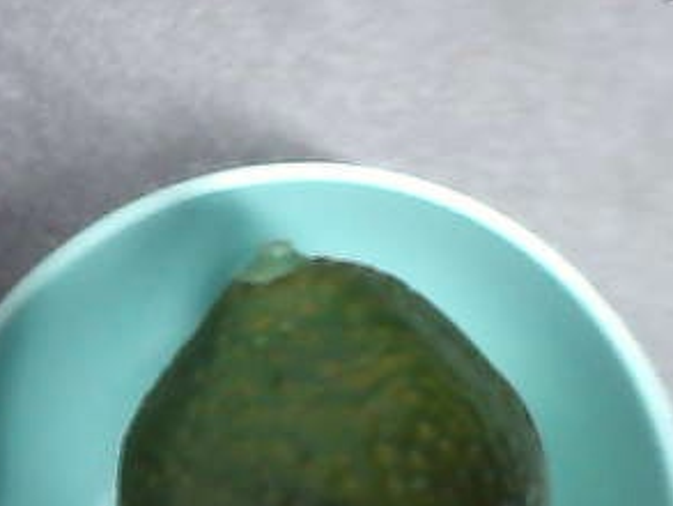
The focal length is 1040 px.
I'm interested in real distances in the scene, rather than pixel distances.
Input: What's the spatial distance between point (639, 224) and point (258, 456)?
Output: 0.172 metres.
Input: How far do you reckon point (12, 428) is from point (483, 463)?
Output: 0.101 metres.
Input: I want to know how far point (12, 428) is from the camera.
Output: 0.168 metres.
Input: Depth to point (320, 180), please.
Output: 0.170 metres.
